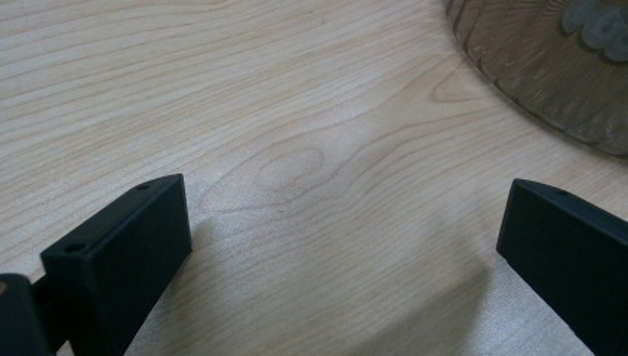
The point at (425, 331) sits nine centimetres from the camera.
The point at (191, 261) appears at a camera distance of nine centimetres.
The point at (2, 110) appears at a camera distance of eleven centimetres.
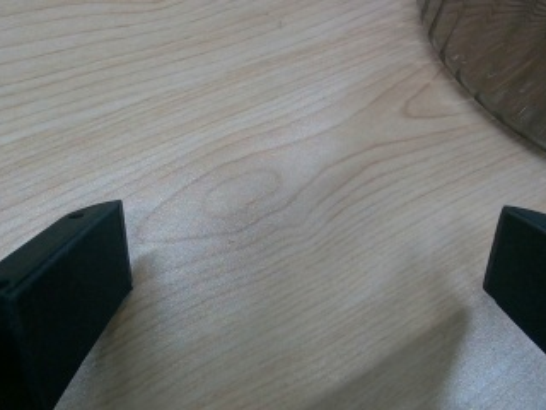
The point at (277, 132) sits twelve centimetres from the camera.
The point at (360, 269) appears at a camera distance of ten centimetres.
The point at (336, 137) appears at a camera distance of twelve centimetres.
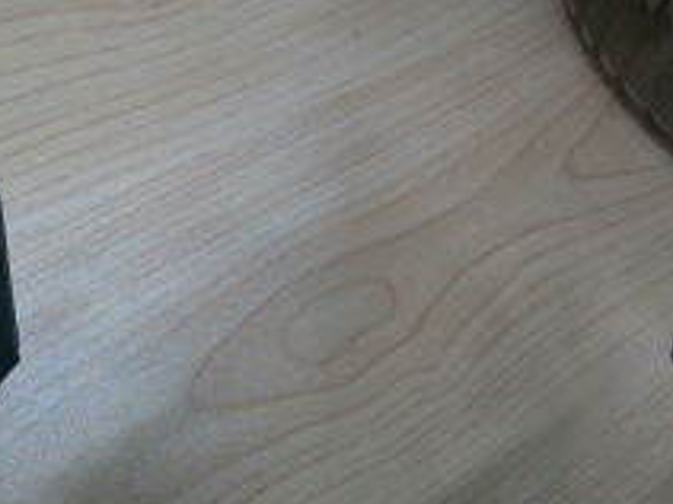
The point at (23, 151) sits fourteen centimetres from the camera.
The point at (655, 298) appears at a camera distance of fifteen centimetres.
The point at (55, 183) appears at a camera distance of fourteen centimetres.
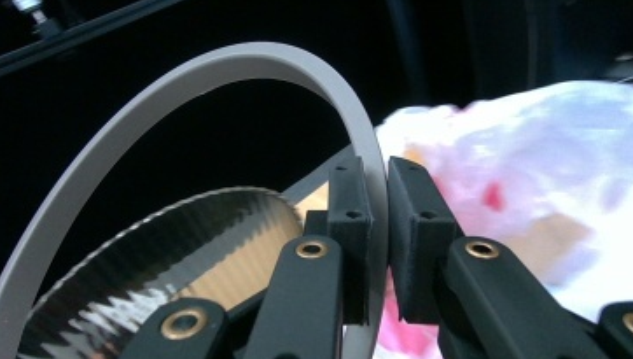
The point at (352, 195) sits nine centimetres from the camera.
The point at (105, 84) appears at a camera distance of one hundred four centimetres.
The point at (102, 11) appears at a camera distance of one hundred two centimetres.
